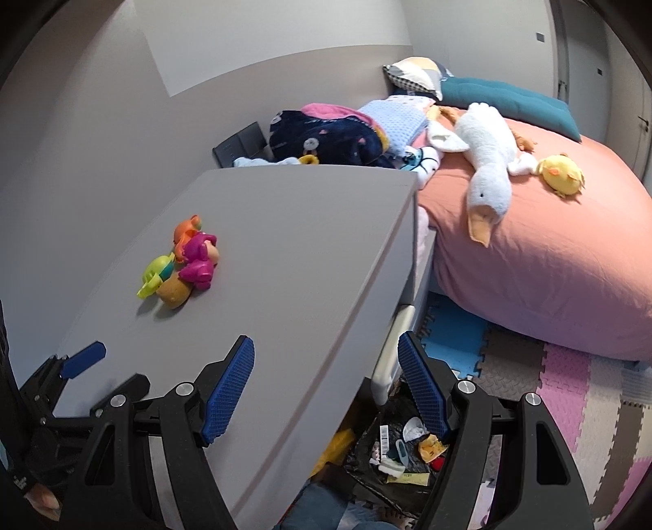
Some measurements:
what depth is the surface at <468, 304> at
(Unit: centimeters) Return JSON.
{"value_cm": 78.8}
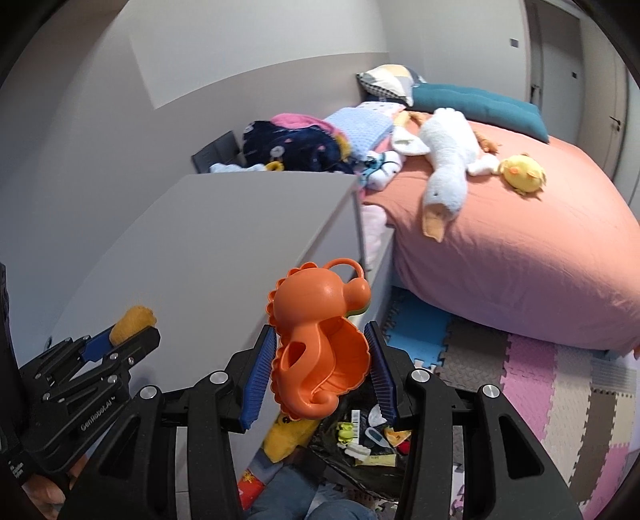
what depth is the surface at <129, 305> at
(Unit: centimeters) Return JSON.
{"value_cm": 28.0}
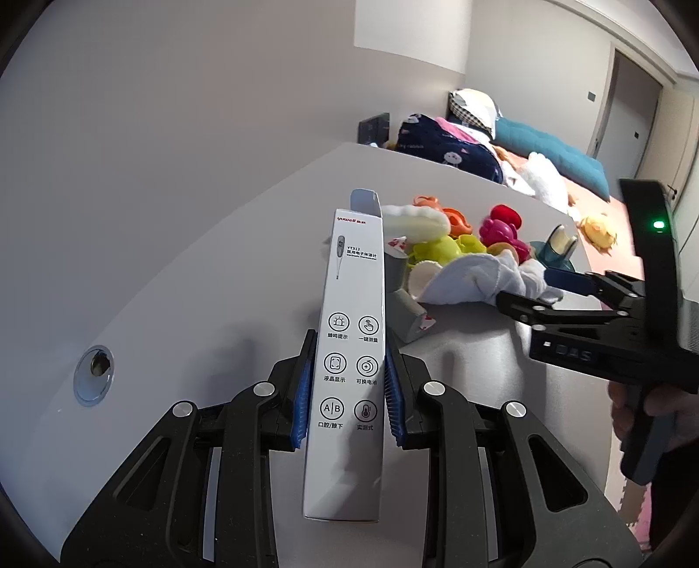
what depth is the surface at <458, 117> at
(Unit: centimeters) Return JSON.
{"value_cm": 153.7}
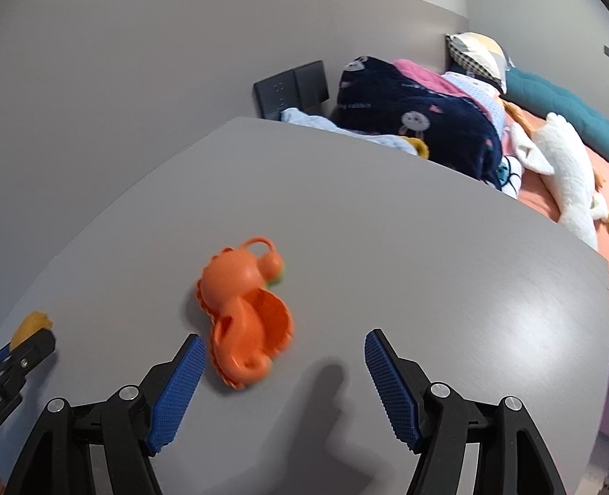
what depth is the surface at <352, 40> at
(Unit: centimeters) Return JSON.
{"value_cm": 47.5}
